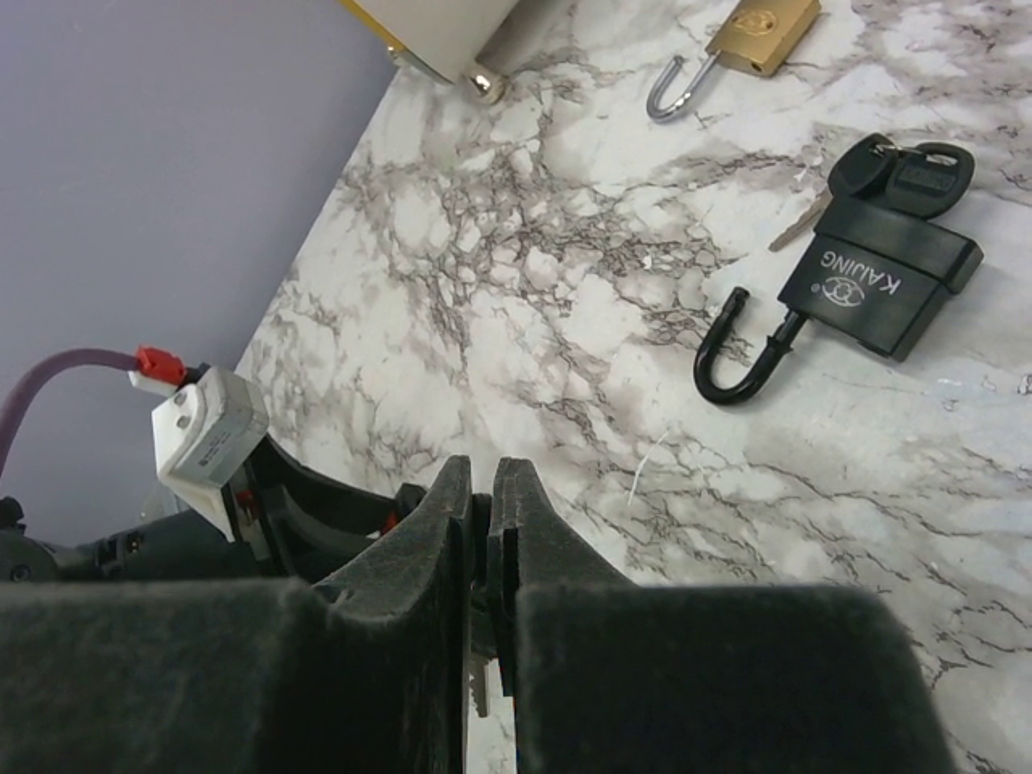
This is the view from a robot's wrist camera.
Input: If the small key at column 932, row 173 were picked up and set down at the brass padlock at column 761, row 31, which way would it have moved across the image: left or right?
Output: left
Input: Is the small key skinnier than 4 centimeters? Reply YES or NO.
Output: YES
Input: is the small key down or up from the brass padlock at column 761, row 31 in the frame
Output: down
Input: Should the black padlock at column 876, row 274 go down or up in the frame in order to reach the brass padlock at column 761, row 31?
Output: up
